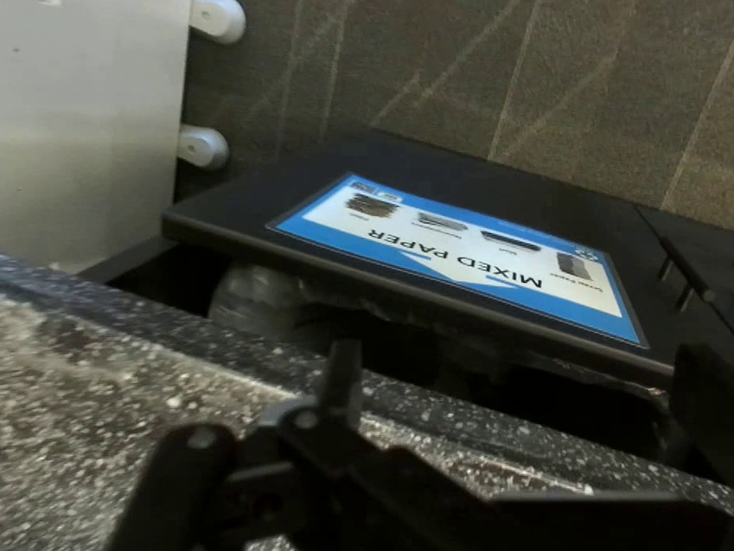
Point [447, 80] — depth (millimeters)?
I'd estimate 1013 millimeters.

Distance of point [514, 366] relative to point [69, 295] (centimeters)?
That's roughly 29.8 centimeters.

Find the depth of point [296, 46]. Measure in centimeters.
106.6 centimeters from the camera.

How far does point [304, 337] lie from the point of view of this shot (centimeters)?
That's 50.4 centimeters.

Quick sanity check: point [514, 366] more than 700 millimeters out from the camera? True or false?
False.

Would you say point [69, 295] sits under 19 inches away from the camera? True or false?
True.

